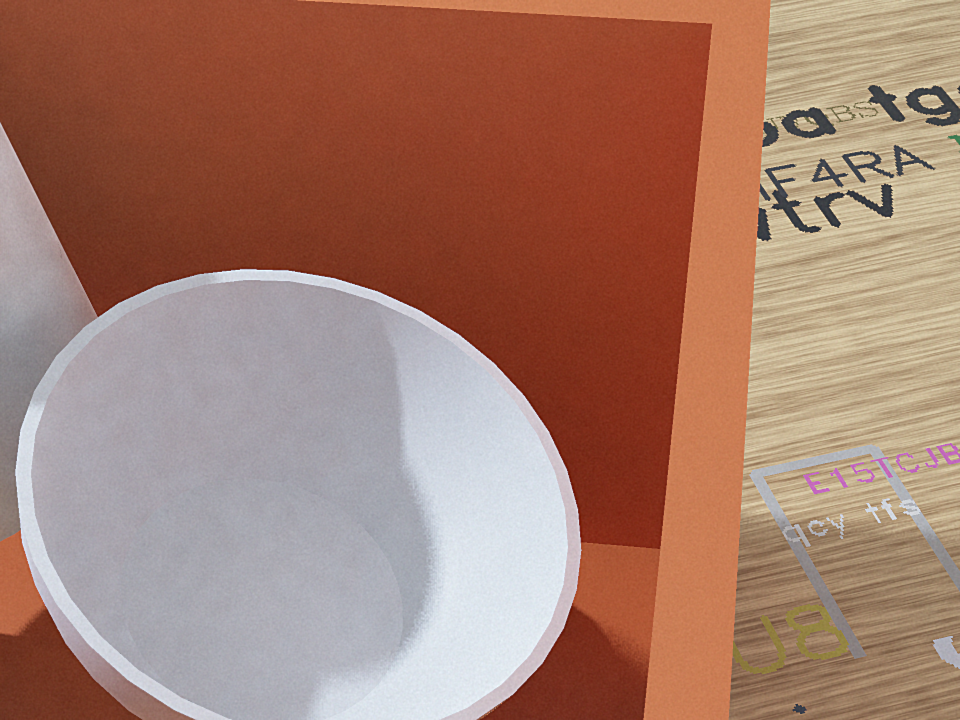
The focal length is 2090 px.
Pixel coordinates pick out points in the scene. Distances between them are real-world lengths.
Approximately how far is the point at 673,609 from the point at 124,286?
9.87 inches

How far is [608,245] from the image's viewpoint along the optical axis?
513 mm

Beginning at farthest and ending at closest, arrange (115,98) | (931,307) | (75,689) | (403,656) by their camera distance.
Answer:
(931,307), (75,689), (115,98), (403,656)

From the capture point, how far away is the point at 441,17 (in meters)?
0.478

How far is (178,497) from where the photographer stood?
1.548ft

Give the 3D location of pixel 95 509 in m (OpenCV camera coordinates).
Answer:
(-0.083, 0.032, 0.453)

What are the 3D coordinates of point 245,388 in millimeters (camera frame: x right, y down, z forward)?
(-53, 7, 477)

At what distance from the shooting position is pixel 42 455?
0.430 m

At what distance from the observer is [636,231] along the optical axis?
20.06 inches

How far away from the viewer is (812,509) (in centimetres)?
59.3

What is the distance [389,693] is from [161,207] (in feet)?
0.475

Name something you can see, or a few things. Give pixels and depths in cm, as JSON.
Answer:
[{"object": "bowl", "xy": [293, 507], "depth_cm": 48.0}]

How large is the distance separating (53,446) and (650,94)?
0.519 ft

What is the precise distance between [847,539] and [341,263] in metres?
0.166

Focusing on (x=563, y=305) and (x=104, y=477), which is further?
(x=563, y=305)

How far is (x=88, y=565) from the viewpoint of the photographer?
0.446 metres

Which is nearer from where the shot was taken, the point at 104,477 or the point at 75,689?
the point at 104,477

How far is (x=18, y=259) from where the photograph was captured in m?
0.454
